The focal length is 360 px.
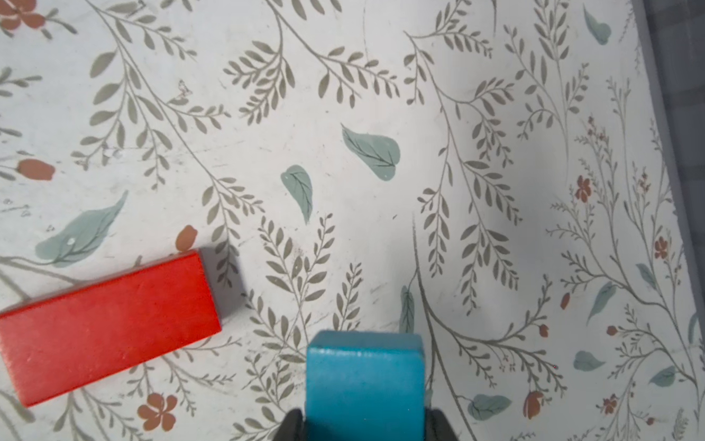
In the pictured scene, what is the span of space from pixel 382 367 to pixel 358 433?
0.01 meters

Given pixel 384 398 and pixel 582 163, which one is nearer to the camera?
pixel 384 398

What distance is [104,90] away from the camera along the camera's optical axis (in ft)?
0.43

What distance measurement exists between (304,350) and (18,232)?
0.11m

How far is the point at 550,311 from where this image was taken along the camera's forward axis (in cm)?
21.3

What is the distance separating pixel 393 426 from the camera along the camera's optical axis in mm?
80

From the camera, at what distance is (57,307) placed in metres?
0.12

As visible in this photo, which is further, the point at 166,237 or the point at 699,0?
the point at 699,0

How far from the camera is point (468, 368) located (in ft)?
0.63

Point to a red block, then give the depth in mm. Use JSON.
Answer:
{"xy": [106, 324], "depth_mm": 122}

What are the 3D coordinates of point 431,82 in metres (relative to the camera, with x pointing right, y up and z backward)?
(0.040, 0.064, -0.176)

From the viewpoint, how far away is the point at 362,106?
0.539 ft

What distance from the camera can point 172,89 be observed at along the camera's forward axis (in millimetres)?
138

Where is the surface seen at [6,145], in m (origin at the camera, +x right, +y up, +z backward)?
(-0.114, 0.023, -0.123)

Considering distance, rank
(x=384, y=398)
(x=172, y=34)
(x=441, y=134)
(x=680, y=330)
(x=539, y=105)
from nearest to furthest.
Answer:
(x=384, y=398) < (x=172, y=34) < (x=441, y=134) < (x=539, y=105) < (x=680, y=330)

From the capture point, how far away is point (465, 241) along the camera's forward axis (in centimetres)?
18.8

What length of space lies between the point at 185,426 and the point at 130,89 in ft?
0.40

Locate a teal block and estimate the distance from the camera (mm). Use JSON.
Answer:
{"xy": [363, 370], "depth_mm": 81}

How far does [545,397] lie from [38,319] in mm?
251
